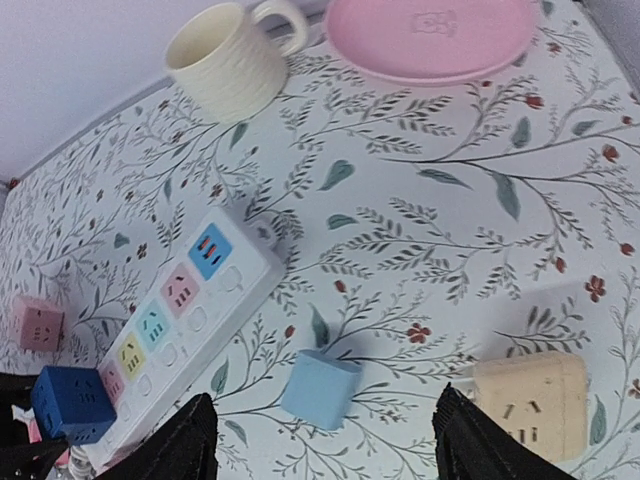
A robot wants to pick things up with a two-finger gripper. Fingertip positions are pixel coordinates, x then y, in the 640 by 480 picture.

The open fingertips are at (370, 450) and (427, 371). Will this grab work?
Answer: No

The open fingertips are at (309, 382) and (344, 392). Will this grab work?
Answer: No

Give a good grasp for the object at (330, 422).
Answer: [[287, 370], [369, 404]]

